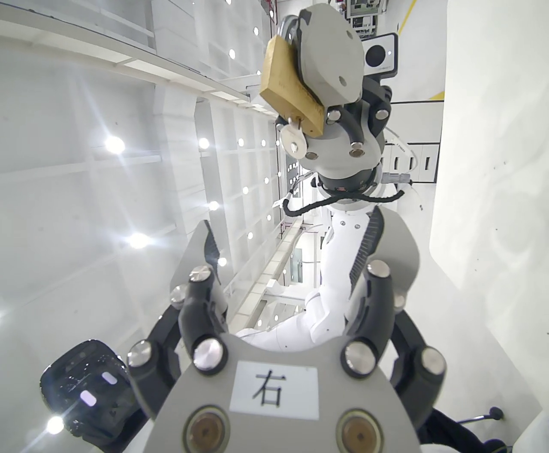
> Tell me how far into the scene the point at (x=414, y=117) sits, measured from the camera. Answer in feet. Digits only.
5.6
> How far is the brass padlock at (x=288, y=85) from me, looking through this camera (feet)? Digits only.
0.3
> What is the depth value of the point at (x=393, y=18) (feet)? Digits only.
11.4
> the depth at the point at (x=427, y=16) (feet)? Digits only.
7.0
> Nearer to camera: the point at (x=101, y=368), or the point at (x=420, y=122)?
point at (x=101, y=368)
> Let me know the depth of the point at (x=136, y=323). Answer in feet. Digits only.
9.8
